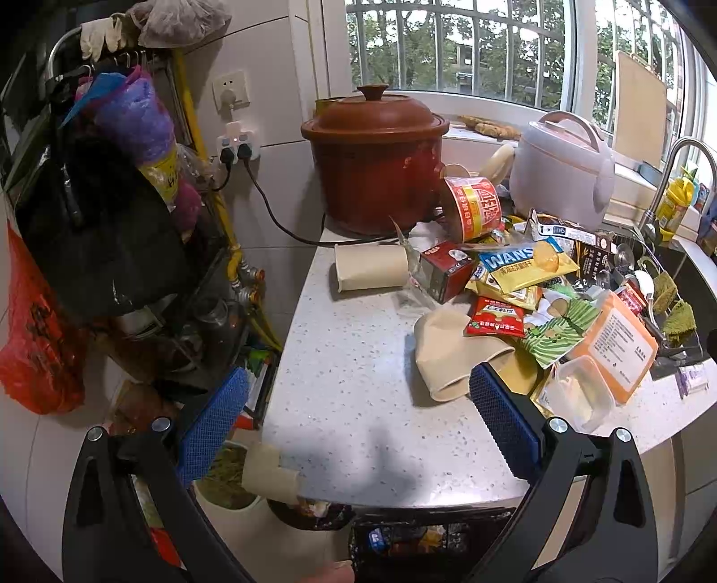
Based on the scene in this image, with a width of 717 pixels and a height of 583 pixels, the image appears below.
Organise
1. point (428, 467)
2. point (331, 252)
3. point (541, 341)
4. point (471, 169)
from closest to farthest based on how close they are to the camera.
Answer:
point (428, 467)
point (541, 341)
point (331, 252)
point (471, 169)

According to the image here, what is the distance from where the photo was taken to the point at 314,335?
32.0cm

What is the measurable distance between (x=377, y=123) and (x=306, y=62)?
1.096ft

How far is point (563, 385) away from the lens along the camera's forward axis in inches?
8.51

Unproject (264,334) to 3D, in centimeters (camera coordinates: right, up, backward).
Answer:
(-34.3, -15.1, -93.7)

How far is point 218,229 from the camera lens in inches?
25.71

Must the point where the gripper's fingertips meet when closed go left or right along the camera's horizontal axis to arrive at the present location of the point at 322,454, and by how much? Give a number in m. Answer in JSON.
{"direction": "left", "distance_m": 0.034}

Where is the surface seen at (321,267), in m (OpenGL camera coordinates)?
(-0.057, 0.035, -0.403)

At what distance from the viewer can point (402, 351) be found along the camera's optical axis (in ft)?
0.972

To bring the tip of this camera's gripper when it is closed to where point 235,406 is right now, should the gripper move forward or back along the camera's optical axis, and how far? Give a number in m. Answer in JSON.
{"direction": "back", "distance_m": 0.037}

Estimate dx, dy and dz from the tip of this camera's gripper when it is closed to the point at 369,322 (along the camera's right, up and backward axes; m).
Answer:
(0.011, -0.001, -0.198)

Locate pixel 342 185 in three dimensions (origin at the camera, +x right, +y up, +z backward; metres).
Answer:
(-0.025, 0.153, -0.378)

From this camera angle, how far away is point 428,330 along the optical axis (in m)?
0.262

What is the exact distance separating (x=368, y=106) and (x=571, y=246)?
0.349 metres

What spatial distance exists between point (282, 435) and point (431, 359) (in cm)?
16.3

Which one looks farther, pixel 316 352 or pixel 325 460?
pixel 316 352

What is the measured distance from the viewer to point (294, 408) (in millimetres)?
256

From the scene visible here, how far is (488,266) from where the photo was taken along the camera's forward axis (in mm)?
318

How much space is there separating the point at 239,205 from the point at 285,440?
0.608m

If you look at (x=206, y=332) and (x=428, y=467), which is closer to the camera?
(x=428, y=467)

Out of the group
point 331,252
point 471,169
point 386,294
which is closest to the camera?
point 386,294

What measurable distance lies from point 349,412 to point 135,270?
1.142ft

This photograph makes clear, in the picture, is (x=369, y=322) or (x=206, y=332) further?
(x=206, y=332)

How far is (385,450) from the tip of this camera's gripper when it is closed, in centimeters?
14.5

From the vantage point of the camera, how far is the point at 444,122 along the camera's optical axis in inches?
13.46

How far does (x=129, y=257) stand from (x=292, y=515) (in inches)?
30.03

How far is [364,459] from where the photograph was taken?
0.217 meters
